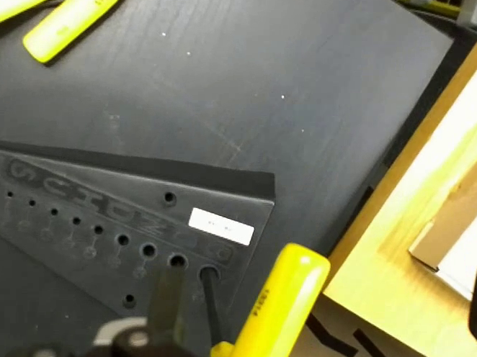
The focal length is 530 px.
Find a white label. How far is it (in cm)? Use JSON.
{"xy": [221, 227], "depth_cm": 35.5}
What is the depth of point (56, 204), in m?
0.358
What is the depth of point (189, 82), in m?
0.375
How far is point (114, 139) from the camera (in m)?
0.377
